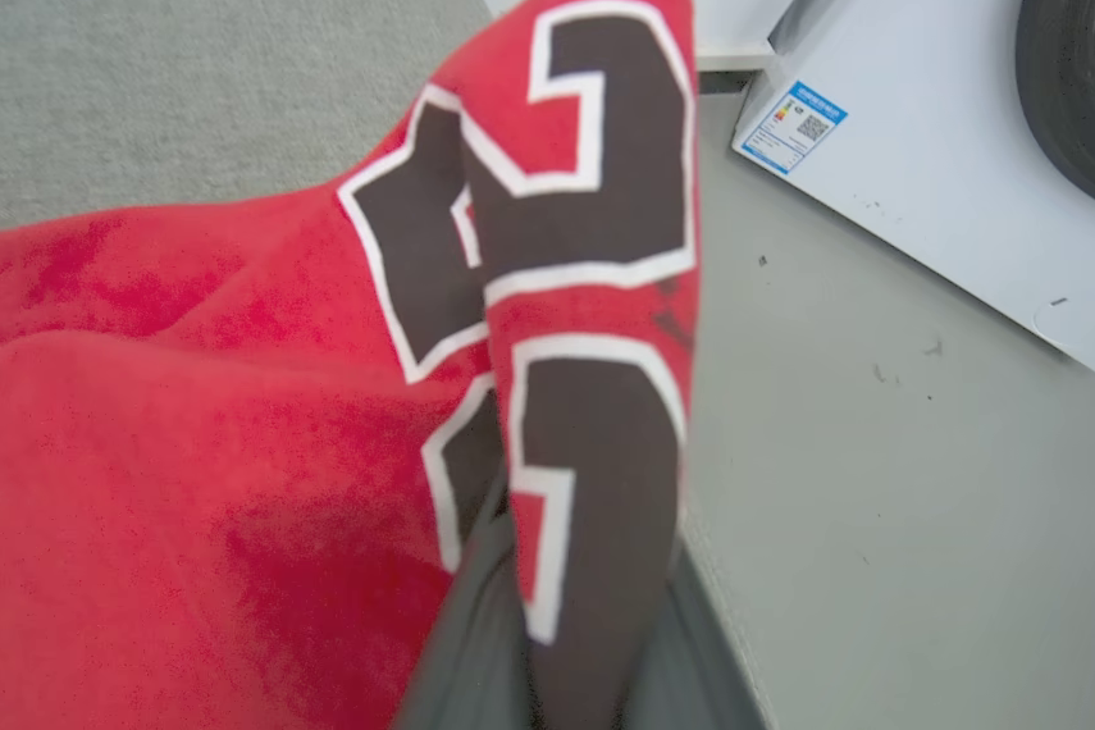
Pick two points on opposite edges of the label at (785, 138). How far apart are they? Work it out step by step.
Actual size ≈ 8.6 cm
Edge pixels: (764, 162), (822, 97)
Apparent size = √((822 - 764)² + (162 - 97)²) = 87 px
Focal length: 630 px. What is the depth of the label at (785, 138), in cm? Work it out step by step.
Depth = focal length · actual size / apparent size = 630 · 8.6 / 87 = 62.3 cm
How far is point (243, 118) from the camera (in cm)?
20.2
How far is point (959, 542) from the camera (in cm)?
59.0
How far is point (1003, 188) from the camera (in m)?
0.59
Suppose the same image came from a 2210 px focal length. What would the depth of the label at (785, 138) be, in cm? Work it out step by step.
Depth = focal length · actual size / apparent size = 2210 · 8.6 / 87 = 218.5 cm
